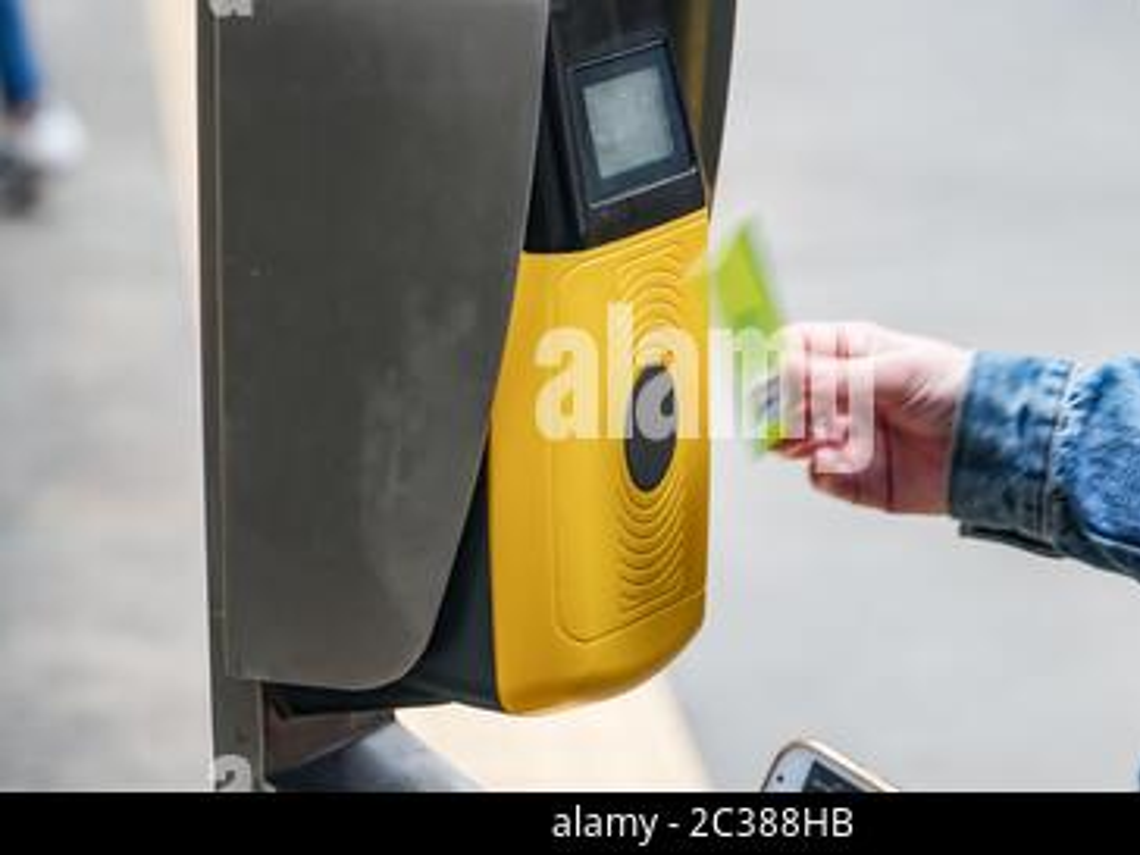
What's the z-distance of the yellow plastic panel from the camera? 1.36 m.
Which of these two is the bigger thing: the green card, the yellow plastic panel? The yellow plastic panel.
How far into the scene is the green card, counting from the camera? 1.38 m.
what depth is the jacket cuff at 1.44 m.
